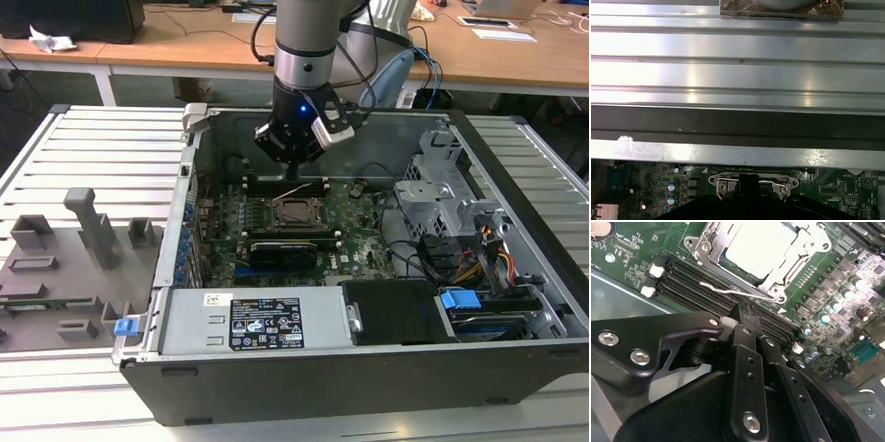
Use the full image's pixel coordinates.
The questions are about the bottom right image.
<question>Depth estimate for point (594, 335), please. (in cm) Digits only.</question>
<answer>6.7</answer>
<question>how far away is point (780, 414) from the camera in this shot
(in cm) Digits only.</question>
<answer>8.1</answer>
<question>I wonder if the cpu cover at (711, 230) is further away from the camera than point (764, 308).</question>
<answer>No</answer>
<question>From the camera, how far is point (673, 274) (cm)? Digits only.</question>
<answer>18.2</answer>
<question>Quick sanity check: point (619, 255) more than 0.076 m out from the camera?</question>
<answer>Yes</answer>
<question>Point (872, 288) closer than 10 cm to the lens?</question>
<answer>No</answer>
